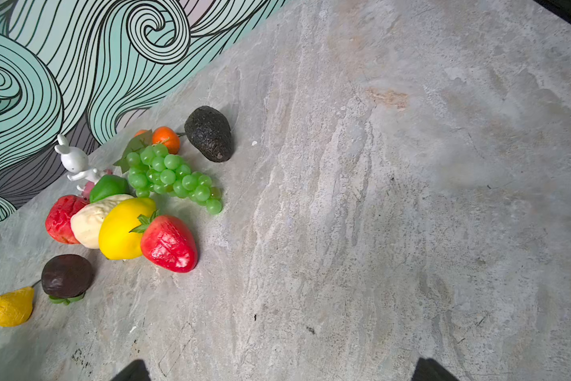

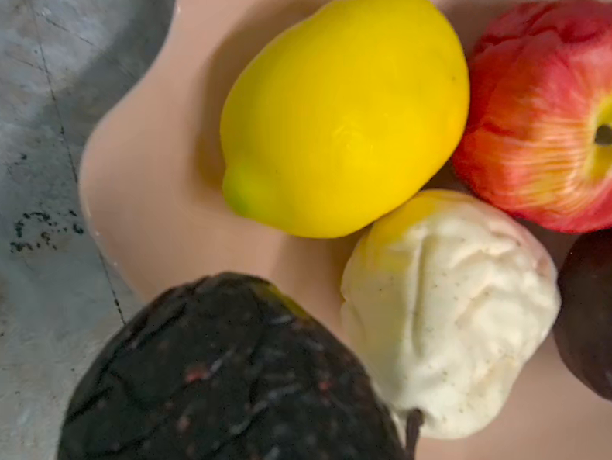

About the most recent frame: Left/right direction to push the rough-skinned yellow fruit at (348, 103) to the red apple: right.
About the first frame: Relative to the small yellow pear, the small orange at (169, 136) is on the right in the image.
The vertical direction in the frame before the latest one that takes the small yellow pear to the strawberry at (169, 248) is up.
